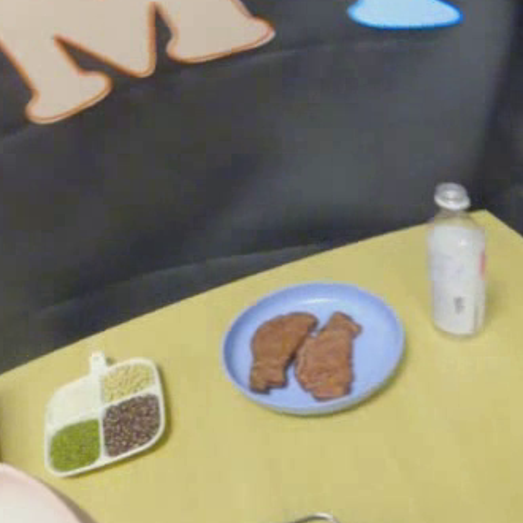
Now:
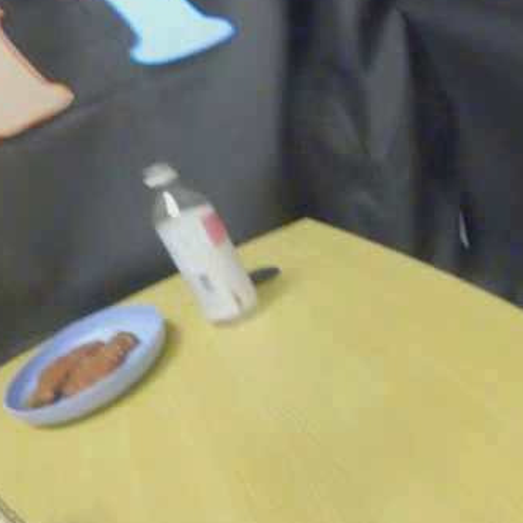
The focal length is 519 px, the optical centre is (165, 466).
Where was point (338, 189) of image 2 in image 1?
[511, 183]
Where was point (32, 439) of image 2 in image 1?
[267, 429]
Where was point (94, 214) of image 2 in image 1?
[276, 159]
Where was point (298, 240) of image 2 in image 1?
[485, 237]
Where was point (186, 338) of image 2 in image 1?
[414, 340]
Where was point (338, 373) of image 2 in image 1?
out of view
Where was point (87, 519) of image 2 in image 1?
out of view
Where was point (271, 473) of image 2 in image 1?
out of view
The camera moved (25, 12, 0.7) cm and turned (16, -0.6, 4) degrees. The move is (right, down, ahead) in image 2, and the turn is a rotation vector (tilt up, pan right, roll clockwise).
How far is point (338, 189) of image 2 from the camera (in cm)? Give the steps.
In image 1: (511, 183)
Lens distortion: too large to triangulate
Depth ≈ 65.1 cm
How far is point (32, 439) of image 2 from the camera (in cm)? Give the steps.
In image 1: (267, 429)
Lens distortion: too large to triangulate
Depth ≈ 52.1 cm
